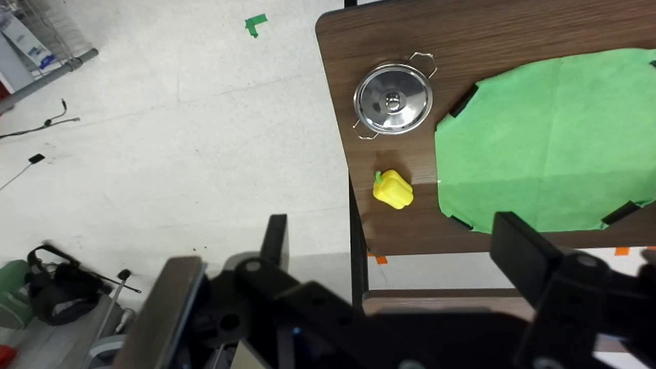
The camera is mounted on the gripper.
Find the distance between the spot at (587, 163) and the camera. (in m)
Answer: 0.53 m
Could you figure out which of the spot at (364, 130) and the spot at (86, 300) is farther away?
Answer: the spot at (86, 300)
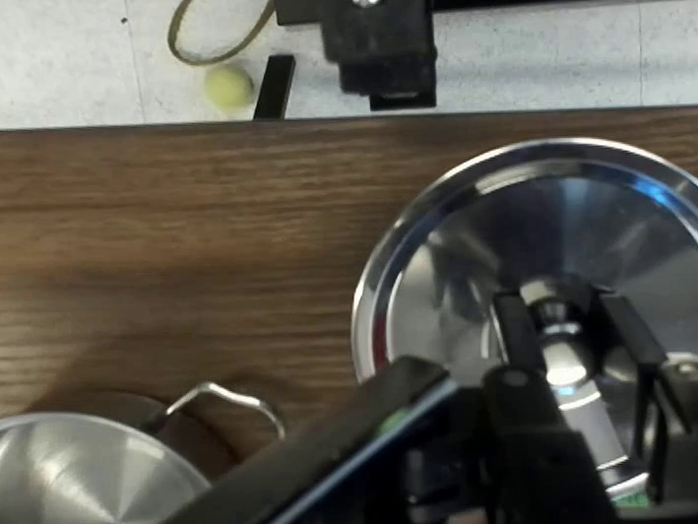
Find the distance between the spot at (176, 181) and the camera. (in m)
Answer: 0.22 m
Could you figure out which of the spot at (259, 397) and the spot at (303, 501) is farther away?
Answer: the spot at (259, 397)
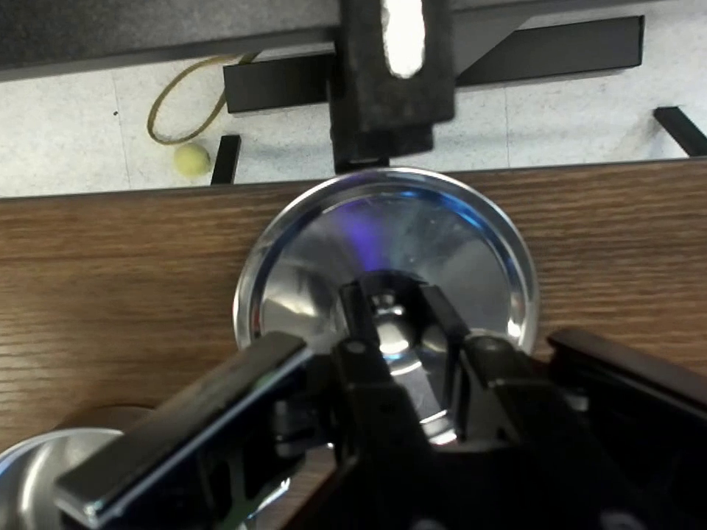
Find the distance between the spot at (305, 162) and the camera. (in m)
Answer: 0.88 m
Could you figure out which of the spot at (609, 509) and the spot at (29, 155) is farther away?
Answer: the spot at (29, 155)
